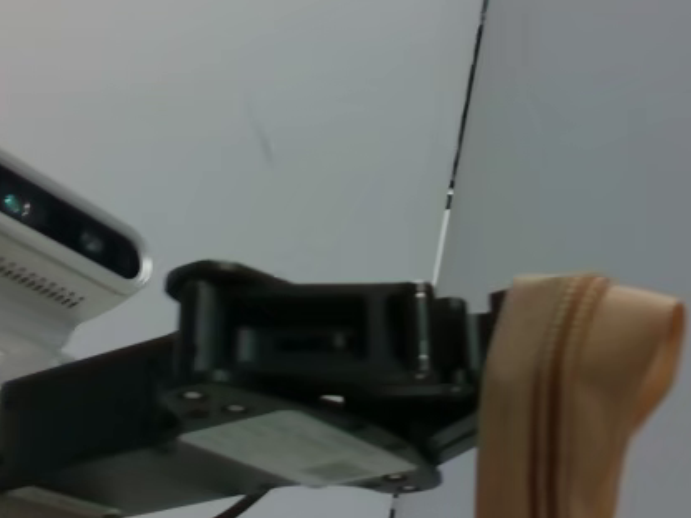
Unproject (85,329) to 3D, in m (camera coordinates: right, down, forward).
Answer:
(-0.186, 0.051, 0.735)

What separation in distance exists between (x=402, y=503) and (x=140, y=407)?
2.044 feet

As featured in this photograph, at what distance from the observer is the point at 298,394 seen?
0.227 meters

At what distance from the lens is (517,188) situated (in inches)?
32.97

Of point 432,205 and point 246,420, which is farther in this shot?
point 432,205

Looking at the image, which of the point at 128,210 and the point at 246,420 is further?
the point at 128,210

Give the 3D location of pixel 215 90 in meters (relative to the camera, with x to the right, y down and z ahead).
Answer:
(-0.101, -0.131, 0.786)

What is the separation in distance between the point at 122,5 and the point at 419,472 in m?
0.567

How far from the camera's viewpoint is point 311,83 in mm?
826

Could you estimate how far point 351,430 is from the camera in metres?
0.242

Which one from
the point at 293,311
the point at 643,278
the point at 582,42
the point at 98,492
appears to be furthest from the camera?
the point at 582,42

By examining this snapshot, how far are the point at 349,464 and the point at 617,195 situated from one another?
520mm

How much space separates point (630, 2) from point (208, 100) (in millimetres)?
340

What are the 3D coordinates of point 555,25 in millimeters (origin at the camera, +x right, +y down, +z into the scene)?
(180, -200, 853)

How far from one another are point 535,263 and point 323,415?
0.581 metres

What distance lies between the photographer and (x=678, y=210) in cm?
68.3

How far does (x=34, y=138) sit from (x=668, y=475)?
48.5 centimetres

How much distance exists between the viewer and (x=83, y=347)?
29.03 inches

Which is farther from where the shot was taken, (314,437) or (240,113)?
(240,113)

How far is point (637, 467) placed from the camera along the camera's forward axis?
65.6 cm

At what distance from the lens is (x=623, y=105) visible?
0.762 meters

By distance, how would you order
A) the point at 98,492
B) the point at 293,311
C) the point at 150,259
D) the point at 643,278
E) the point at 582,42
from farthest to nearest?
the point at 582,42
the point at 643,278
the point at 150,259
the point at 98,492
the point at 293,311

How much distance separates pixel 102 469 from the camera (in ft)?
0.905
